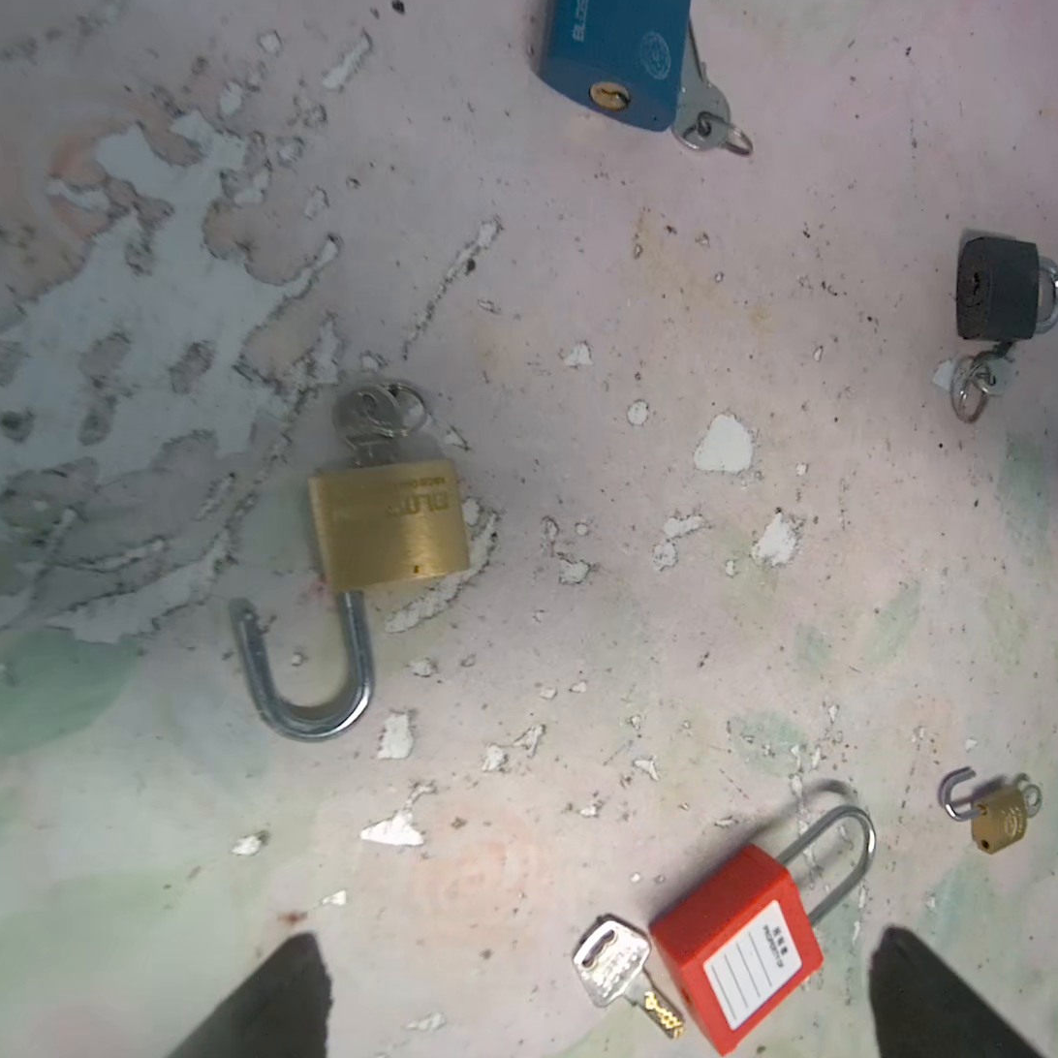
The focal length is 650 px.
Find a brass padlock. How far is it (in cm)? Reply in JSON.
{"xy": [1001, 807], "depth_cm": 26.5}
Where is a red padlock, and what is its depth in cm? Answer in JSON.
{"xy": [736, 940], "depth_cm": 20.1}
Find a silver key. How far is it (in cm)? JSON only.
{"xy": [704, 121], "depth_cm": 18.8}
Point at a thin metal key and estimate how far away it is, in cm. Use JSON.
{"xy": [613, 952], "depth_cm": 20.6}
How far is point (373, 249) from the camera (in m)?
0.160
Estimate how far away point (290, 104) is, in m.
0.150
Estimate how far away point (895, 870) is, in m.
0.256
